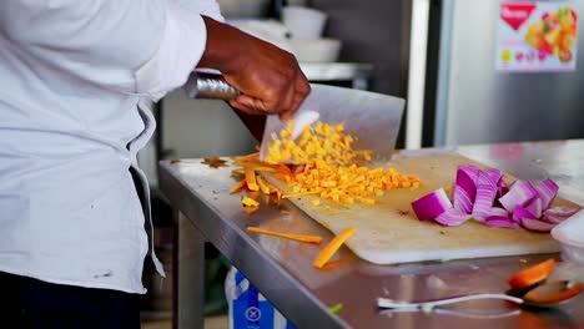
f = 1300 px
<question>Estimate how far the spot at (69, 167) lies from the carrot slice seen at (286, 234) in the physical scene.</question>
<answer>0.9 ft</answer>
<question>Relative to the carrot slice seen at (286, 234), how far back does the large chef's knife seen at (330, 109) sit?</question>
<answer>0.8 ft</answer>
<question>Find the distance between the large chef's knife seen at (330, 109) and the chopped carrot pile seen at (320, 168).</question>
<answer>0.3 ft</answer>
